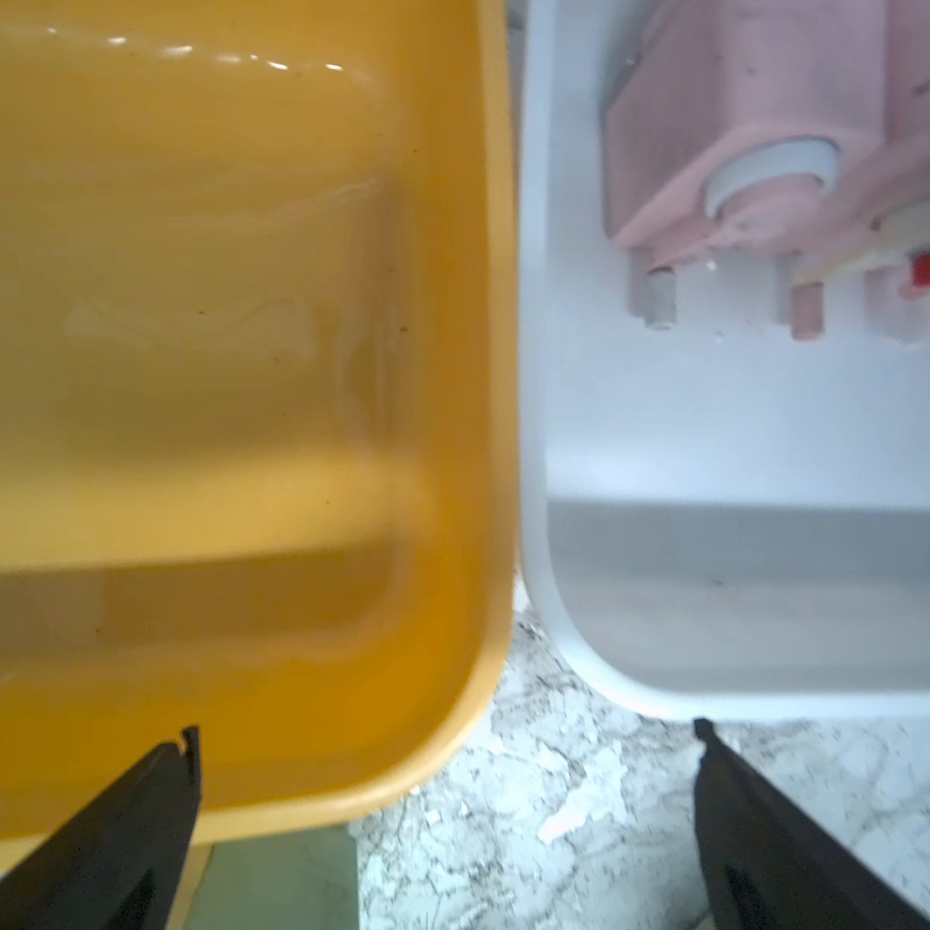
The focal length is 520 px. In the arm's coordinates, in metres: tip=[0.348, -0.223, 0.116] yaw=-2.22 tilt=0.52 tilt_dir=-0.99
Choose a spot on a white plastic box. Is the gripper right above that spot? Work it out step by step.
White plastic box: pixel (846, 525)
Going straight down, the gripper lands at: (381, 623)
Gap right in the image: about 0.205 m
Gap up in the image: about 0.033 m
Image right, in the arm's axes = (cos(yaw), sin(yaw)) = (cos(-2.22), sin(-2.22)) = (-0.605, -0.797)
Image up, in the arm's axes = (-sin(yaw), cos(yaw)) = (0.797, -0.605)
Move = gap right * image right + gap up * image up = 0.205 * (-0.605, -0.797) + 0.033 * (0.797, -0.605) = (-0.098, -0.183) m
New position = tip + move = (0.348, -0.223) + (-0.098, -0.183) = (0.250, -0.406) m
Distance to move = sqrt((-0.098)^2 + (-0.183)^2) = 0.208 m
Lined up (within 0.02 m)? 0.208 >= 0.02, so no
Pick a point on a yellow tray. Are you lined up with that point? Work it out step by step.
Yellow tray: pixel (92, 266)
Going straight down, the gripper lands at: (381, 623)
Gap right in the image: about -0.101 m
Gap up in the image: about 0.122 m
Image right, in the arm's axes = (cos(yaw), sin(yaw)) = (cos(-2.22), sin(-2.22)) = (-0.605, -0.797)
Image up, in the arm's axes = (-sin(yaw), cos(yaw)) = (0.797, -0.605)
Move = gap right * image right + gap up * image up = -0.101 * (-0.605, -0.797) + 0.122 * (0.797, -0.605) = (0.158, 0.007) m
New position = tip + move = (0.348, -0.223) + (0.158, 0.007) = (0.506, -0.216) m
Distance to move = sqrt(0.158^2 + 0.007^2) = 0.158 m
Lined up (within 0.02 m)? 0.158 >= 0.02, so no
